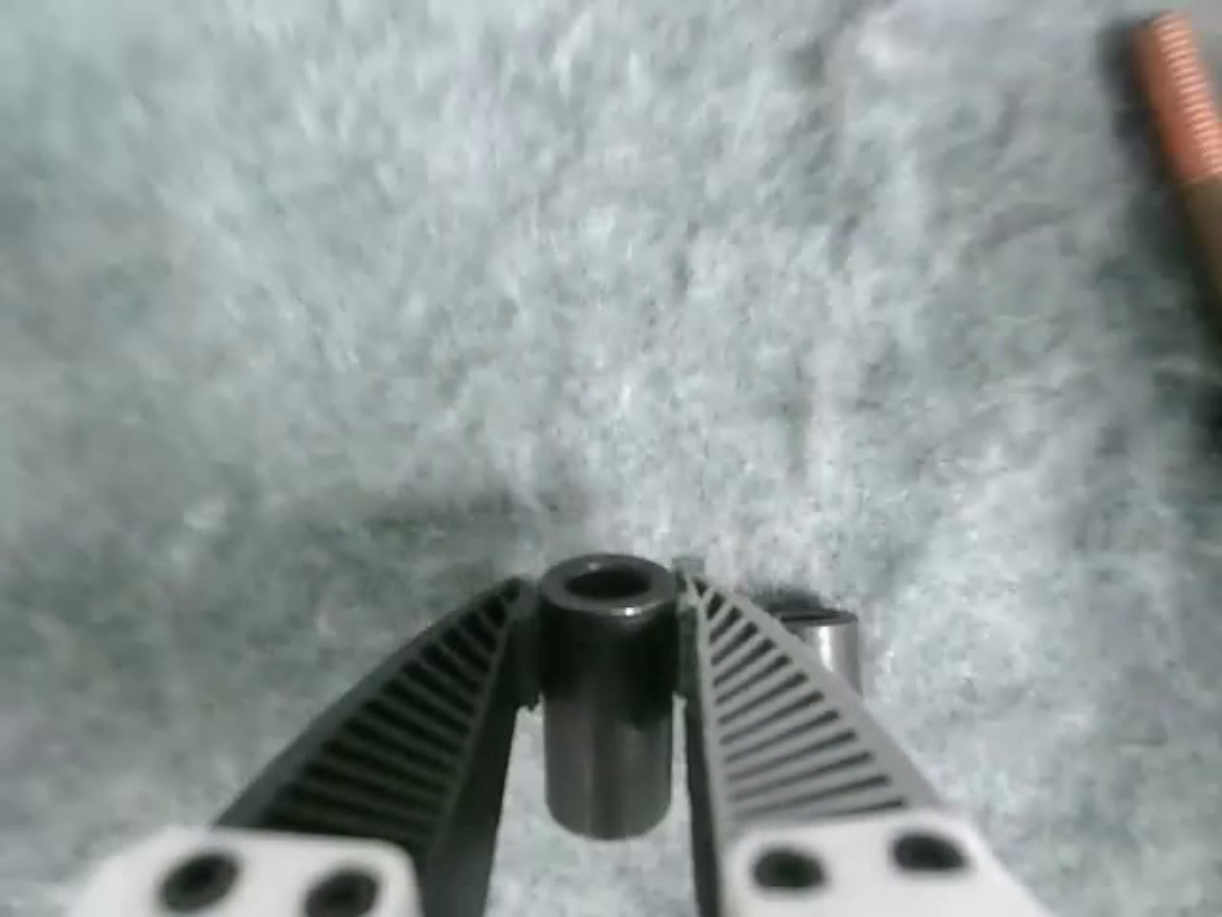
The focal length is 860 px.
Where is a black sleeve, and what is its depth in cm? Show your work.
Position in the image: (608, 717)
Endpoints: (608, 554), (608, 839)
Apparent size = 839 − 554 = 285 px
Physical size ≈ 4.0 cm
Depth = focal length × physical size / apparent size = 860 × 4.0 / 285 = 12.1 cm
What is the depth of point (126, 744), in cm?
15.9
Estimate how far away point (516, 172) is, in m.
0.15
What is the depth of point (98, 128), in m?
0.16
